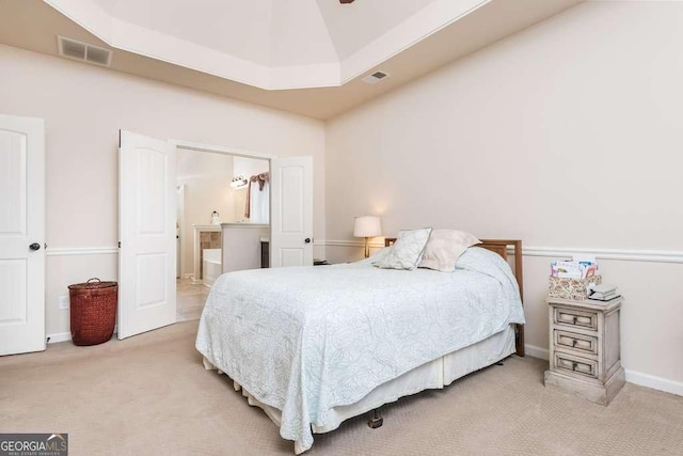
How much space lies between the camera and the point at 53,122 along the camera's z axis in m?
3.33

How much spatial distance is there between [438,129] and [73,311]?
3.89m

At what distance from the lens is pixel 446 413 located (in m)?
1.94

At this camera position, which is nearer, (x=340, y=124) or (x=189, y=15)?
(x=189, y=15)

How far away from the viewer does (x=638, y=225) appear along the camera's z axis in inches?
92.0

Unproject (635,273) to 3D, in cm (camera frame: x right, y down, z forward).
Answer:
(197, 31, 236)

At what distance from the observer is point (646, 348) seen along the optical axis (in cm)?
231

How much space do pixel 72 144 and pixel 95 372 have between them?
7.26 feet

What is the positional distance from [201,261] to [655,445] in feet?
22.9

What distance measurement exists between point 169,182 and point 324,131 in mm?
2434

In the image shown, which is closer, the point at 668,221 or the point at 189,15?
the point at 668,221

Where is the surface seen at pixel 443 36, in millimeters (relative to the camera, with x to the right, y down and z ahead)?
(887, -1663, 3059)

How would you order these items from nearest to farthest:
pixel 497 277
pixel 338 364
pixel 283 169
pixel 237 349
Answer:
1. pixel 338 364
2. pixel 237 349
3. pixel 497 277
4. pixel 283 169

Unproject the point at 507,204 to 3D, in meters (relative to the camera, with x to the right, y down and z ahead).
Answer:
(1.44, -0.20, 3.06)

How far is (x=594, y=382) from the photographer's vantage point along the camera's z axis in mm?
2098

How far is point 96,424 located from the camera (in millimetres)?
1822

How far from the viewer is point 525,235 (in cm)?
294

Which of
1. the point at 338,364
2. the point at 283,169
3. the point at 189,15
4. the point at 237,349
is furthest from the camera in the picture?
the point at 283,169

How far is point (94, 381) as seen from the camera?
2.35 m

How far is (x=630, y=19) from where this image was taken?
2381mm

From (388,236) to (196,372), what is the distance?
8.29 ft

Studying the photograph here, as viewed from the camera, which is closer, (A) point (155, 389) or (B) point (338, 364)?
(B) point (338, 364)

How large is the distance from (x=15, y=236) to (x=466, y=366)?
12.2 ft
